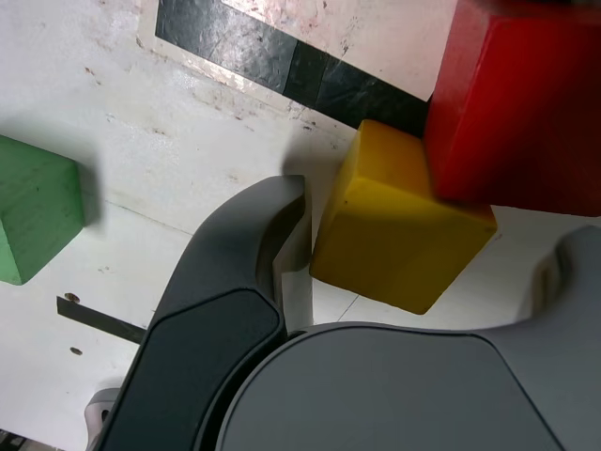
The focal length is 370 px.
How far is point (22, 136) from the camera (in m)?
0.152
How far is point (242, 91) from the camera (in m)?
0.124
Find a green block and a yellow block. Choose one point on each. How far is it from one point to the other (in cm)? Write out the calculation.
Green block: pixel (40, 193), depth ≈ 14.1 cm
Yellow block: pixel (392, 244), depth ≈ 10.2 cm
Difference across the image ≈ 12.7 cm
Depth difference = 14.1 - 10.2 = 3.9 cm
Distance = √(difference across the image² + depth difference²) = √(12.7² + 3.9²) = 13.3 cm
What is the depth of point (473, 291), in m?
0.161
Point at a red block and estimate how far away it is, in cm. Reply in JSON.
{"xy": [512, 138], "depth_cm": 8.0}
